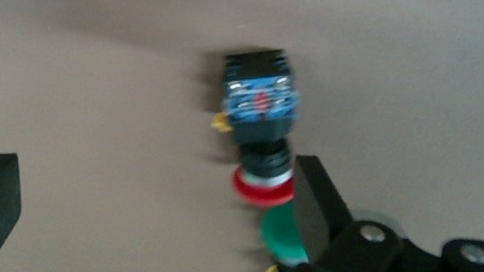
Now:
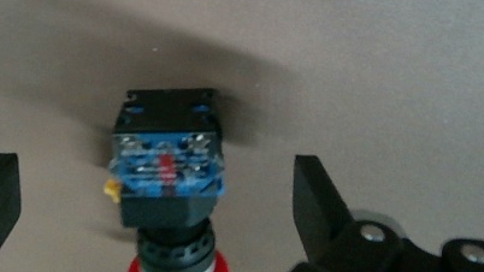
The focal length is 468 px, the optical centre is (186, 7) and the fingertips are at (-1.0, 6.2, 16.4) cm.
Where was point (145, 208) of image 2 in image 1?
[246, 130]
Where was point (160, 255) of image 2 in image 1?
[259, 161]
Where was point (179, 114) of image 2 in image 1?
[266, 67]
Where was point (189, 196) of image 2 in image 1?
[275, 119]
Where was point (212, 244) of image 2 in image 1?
[289, 154]
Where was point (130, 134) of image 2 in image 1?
[236, 81]
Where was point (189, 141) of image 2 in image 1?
[275, 82]
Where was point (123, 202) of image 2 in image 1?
[232, 127]
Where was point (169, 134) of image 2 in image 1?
[262, 79]
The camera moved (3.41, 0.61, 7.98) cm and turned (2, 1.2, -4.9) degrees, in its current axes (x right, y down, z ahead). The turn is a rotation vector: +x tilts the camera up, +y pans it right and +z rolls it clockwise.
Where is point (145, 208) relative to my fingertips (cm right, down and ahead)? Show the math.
Match in image 1: (246, 130)
Lens distortion: small
With the camera's turn undone = (246, 130) rotated by (-2, -1.2, 4.9) degrees = (225, 152)
Shift in x = 225 − 145 = 80 px
Pixels from centre = 225 − 186 = 39 px
Depth = (focal length × move right − pixels from centre × move ahead) ÷ shift = (468 × 3.41 − 39 × 7.98) ÷ 80 = (1595.88 − 311.22) ÷ 80 = 1284.66 ÷ 80 = 16.1 cm
Right of the camera = (x − centre x) × depth ÷ focal length = (145 − 186) × 16.1 ÷ 468 = -1.4 cm
Down from the camera = (y − centre y) × depth ÷ focal length = (208 − 7) × 16.1 ÷ 468 = 6.9 cm
Offset = (right, down, depth) − fingertips = (-1.4, 6.9, 16.1) − (-1.0, 6.2, 16.4) = (-0.4, 0.7, -0.3) cm
Is that point where the fingertips would close? yes
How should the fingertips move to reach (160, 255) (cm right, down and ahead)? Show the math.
Match in image 1: (259, 161)
Lens distortion: small
With the camera's turn undone = (259, 161) rotated by (-2, -1.2, 4.9) degrees = (236, 184)
Shift in x = 236 − 160 = 76 px
Pixels from centre = 236 − 186 = 50 px
Depth = (focal length × move right − pixels from centre × move ahead) ÷ shift = (468 × 3.41 − 50 × 7.98) ÷ 76 = (1595.88 − 399) ÷ 76 = 1196.88 ÷ 76 = 15.7 cm
Right of the camera = (x − centre x) × depth ÷ focal length = (160 − 186) × 15.7 ÷ 468 = -0.9 cm
Down from the camera = (y − centre y) × depth ÷ focal length = (255 − 7) × 15.7 ÷ 468 = 8.3 cm
Offset = (right, down, depth) − fingertips = (-0.9, 8.3, 15.7) − (-1.0, 6.2, 16.4) = (0.1, 2.1, -0.7) cm
Is that point where the fingertips would close? no
